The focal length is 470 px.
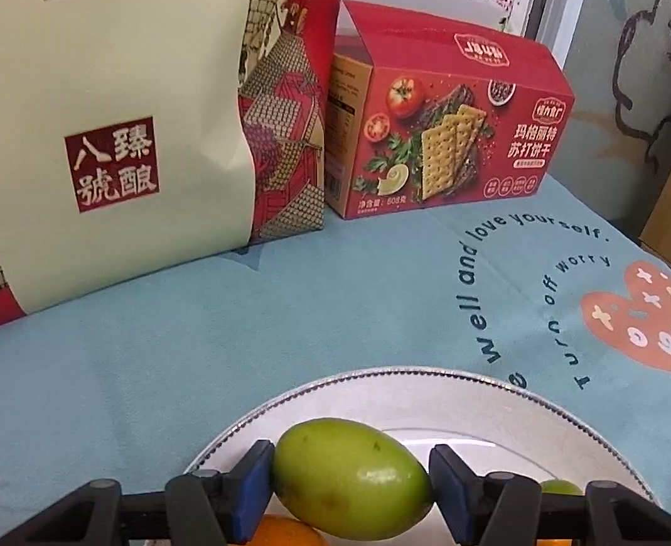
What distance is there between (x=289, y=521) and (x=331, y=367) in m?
0.10

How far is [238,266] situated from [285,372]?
0.08 m

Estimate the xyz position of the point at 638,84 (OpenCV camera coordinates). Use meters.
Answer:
(0.554, -0.378, 0.691)

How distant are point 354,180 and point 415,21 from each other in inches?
4.83

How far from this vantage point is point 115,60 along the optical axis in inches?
6.48

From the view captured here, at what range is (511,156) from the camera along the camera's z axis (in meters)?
0.36

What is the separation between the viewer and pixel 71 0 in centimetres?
14.0

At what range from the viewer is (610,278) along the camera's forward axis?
323 millimetres

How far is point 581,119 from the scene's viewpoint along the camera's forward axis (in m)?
0.67

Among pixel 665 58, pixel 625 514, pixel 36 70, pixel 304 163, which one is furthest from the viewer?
pixel 665 58

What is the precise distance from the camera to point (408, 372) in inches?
7.40

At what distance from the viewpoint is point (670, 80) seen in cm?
74.1

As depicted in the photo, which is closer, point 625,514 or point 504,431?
point 625,514

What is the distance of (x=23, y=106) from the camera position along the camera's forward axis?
6.00 inches

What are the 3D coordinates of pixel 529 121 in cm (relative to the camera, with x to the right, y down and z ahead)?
(15.7, -13.0, 34.9)

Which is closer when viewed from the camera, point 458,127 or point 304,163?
point 304,163

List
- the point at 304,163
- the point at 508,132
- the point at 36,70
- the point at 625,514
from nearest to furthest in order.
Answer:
the point at 625,514, the point at 36,70, the point at 304,163, the point at 508,132

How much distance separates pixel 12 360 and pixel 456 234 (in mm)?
291

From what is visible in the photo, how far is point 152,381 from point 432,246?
7.76 inches

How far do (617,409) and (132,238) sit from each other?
0.28 m

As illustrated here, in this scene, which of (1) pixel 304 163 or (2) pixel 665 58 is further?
(2) pixel 665 58

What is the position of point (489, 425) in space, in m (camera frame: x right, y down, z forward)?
(0.066, 0.064, 0.185)

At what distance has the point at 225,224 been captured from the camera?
0.815 ft
